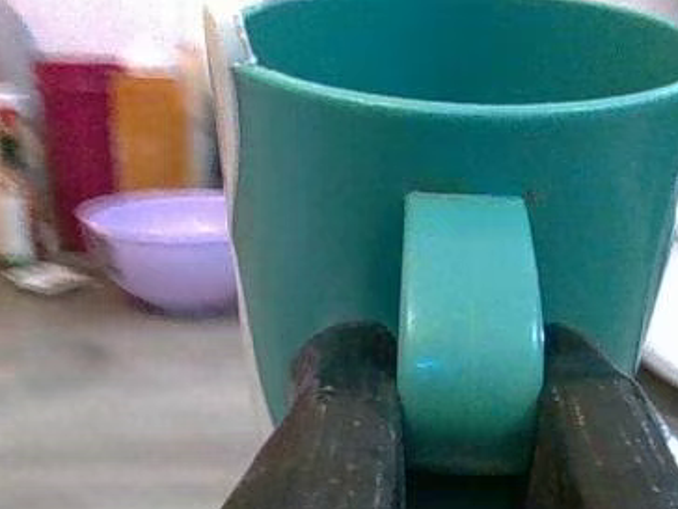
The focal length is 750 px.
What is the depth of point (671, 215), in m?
0.12
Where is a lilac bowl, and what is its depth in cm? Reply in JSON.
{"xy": [159, 241], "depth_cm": 46.1}
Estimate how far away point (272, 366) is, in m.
0.14
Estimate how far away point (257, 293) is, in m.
0.13
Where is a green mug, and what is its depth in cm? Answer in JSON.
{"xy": [466, 159], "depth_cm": 9.2}
